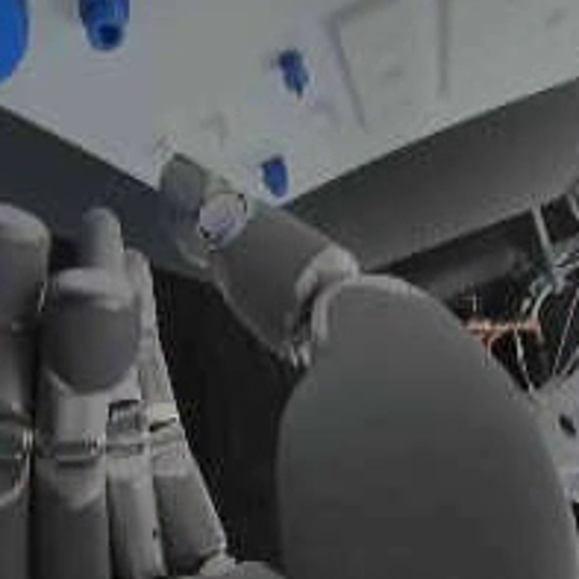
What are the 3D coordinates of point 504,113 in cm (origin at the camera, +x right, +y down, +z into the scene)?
(20.5, -13.5, 34.2)

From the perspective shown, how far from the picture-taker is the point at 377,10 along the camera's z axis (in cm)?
19.4

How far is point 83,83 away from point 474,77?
267 millimetres

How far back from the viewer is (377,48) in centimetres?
22.1

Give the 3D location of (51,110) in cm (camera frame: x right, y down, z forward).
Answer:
(-12.9, -8.4, 18.9)

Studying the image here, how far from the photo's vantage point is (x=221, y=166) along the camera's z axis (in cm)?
29.6

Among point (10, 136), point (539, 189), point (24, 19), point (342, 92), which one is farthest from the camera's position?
point (539, 189)

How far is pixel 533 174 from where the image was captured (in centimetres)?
51.0

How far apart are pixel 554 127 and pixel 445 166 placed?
0.437ft

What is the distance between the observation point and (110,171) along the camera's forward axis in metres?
0.264

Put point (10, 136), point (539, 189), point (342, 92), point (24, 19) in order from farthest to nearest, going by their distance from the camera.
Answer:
point (539, 189), point (342, 92), point (10, 136), point (24, 19)

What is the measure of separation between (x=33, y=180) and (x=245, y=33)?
0.545ft

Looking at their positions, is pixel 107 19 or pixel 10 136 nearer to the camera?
pixel 107 19

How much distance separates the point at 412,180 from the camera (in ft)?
1.454

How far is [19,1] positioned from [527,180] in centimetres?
60.6

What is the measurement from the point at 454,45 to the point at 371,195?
0.712 ft

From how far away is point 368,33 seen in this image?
20.9cm

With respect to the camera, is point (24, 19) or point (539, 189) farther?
point (539, 189)

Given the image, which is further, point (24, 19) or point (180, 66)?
point (180, 66)

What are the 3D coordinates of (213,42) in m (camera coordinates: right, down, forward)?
(-0.037, -0.105, 0.193)

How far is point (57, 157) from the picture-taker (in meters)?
0.227

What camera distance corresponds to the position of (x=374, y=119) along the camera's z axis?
29.5 cm

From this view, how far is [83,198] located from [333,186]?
0.783 ft
